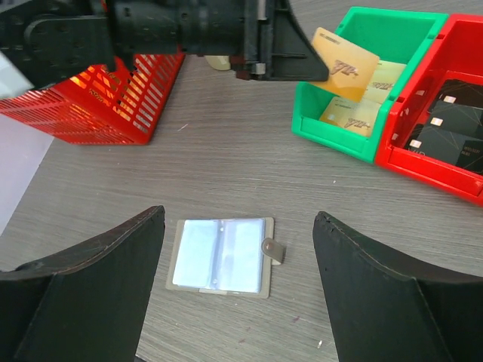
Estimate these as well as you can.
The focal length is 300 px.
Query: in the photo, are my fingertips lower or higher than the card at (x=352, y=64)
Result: lower
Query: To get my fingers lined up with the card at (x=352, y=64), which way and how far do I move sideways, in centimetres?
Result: right by 11.9
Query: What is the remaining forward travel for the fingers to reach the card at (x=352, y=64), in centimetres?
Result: 21.5
